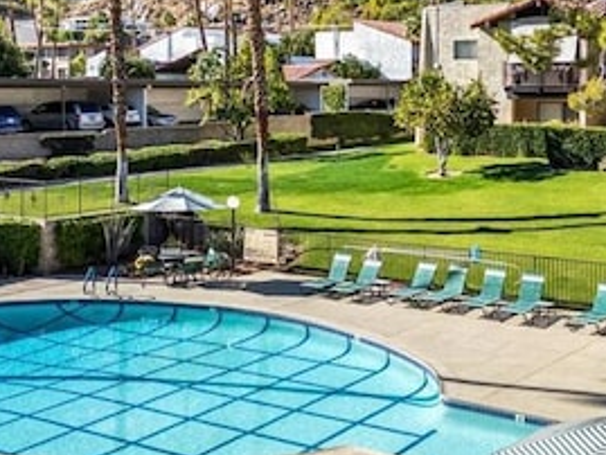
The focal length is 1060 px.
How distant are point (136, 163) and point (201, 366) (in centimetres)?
2657

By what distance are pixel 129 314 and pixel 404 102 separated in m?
19.5

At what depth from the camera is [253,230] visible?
29.5m

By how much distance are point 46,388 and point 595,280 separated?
41.7 feet

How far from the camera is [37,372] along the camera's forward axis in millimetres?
21284

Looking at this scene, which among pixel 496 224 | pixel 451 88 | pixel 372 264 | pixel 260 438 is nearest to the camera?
pixel 260 438

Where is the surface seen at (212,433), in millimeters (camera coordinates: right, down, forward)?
(-1420, 3275, 17304)

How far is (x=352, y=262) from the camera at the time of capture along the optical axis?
28.0m

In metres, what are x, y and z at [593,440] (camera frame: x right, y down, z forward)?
(2.44, 1.78, 8.86)

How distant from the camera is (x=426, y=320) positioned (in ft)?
74.6

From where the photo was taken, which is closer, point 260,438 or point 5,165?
point 260,438

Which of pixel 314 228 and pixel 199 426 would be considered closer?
pixel 199 426

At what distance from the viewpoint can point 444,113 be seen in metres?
39.6

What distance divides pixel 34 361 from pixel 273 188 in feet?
68.0

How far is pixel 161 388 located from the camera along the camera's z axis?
19948mm

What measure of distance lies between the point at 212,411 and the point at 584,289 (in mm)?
10199

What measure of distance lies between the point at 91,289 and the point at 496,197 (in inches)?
617

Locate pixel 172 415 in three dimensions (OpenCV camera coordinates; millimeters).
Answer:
(-2194, 3168, 18384)

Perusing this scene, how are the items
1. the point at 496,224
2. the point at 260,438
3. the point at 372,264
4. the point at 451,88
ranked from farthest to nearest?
the point at 451,88 > the point at 496,224 > the point at 372,264 > the point at 260,438

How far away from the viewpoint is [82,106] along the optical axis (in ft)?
188

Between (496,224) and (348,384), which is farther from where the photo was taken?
(496,224)

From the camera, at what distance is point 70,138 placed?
1979 inches

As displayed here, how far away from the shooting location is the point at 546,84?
152ft
